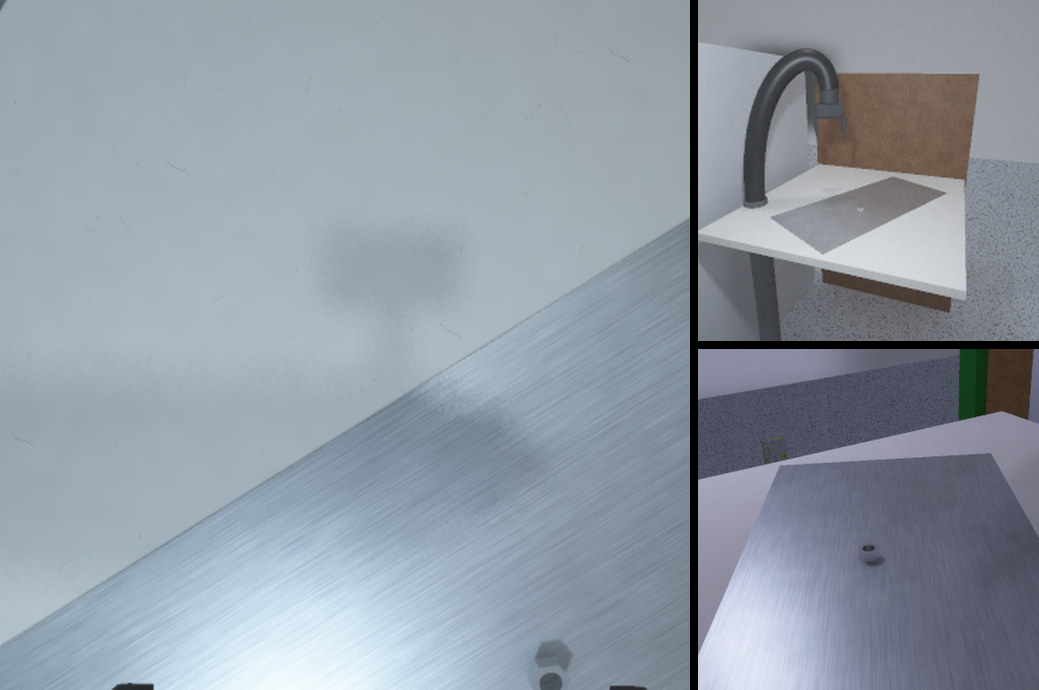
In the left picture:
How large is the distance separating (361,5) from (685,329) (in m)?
0.245

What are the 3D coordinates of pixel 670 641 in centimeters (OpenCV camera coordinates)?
(18.4, 16.7, 37.5)

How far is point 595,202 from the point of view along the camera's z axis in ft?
1.178

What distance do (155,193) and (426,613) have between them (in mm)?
273

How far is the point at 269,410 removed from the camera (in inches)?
14.84

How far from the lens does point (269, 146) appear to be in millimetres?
366

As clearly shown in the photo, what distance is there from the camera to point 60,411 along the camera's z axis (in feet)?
1.255

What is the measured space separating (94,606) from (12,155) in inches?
9.76

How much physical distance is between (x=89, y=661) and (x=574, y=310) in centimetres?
33.2

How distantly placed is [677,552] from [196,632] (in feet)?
0.894

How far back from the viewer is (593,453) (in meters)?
0.369

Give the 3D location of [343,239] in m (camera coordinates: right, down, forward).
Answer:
(-0.001, -0.057, 0.368)

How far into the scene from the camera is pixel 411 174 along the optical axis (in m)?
0.363

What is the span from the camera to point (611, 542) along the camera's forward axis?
0.372 meters

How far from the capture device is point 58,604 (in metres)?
0.391

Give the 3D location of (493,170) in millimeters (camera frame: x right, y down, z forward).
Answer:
(79, -93, 361)

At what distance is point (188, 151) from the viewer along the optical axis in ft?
1.208

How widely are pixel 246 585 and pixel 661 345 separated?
264 millimetres
